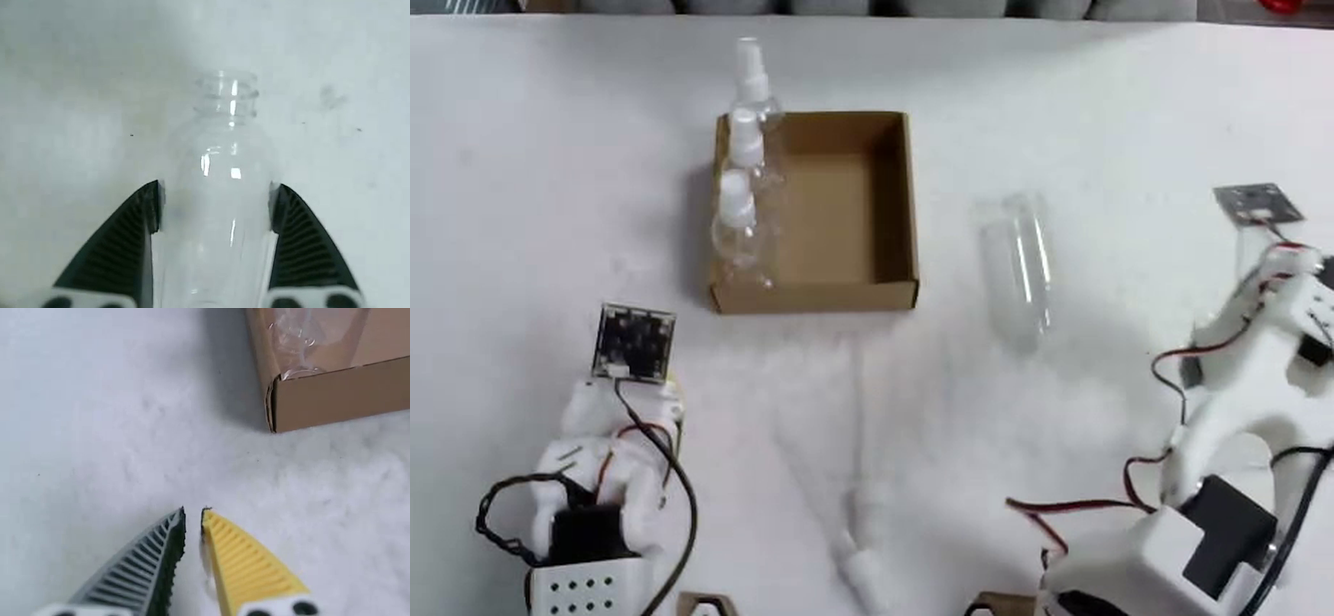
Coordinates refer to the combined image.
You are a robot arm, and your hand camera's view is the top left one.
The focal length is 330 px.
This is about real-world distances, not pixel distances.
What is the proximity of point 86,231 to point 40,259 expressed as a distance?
0.035 m

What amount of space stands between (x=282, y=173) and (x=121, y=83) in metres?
0.099

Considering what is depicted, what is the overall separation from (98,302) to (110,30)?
129mm

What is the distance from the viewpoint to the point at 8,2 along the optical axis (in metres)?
0.159

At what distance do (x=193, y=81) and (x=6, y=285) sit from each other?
6.93 inches

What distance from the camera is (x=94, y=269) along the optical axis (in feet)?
0.289

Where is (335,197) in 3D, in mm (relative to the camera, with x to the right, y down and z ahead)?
(77, 25, 190)

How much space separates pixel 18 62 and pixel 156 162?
0.083m

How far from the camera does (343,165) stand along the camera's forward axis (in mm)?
183

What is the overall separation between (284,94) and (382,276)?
138 millimetres

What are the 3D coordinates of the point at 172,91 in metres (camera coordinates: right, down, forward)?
(-0.017, -0.032, 0.170)

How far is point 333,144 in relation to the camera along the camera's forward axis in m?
0.179

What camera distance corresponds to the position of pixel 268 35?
161 mm

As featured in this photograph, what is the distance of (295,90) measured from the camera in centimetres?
16.9

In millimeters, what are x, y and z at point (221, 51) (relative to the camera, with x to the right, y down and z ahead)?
(8, -51, 164)

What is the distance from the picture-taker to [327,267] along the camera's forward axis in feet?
0.287

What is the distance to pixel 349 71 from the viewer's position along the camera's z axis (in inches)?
6.55

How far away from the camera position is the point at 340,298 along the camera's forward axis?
7.4 centimetres
